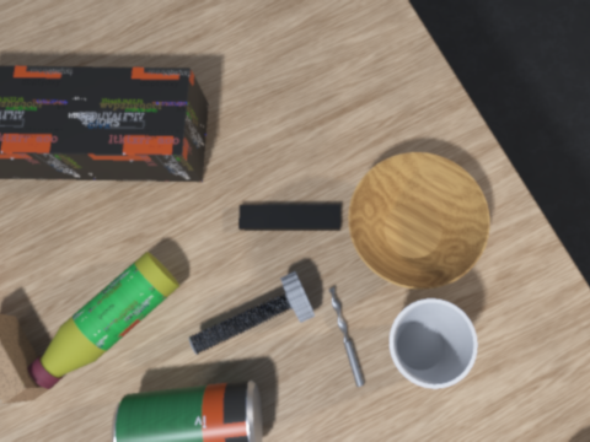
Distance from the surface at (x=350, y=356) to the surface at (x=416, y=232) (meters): 0.141
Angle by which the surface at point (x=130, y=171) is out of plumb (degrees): 0
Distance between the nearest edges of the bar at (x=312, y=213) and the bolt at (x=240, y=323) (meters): 0.048
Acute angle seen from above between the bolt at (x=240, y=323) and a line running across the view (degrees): 24
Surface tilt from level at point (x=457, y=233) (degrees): 49
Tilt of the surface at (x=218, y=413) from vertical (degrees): 74
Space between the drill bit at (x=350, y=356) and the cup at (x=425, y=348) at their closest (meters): 0.036
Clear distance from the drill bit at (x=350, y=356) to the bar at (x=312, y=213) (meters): 0.060
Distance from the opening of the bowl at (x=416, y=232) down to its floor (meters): 0.046
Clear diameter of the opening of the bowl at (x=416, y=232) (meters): 0.131
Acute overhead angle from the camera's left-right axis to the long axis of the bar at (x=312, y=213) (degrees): 1
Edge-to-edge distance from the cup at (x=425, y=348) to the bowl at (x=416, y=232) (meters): 0.017
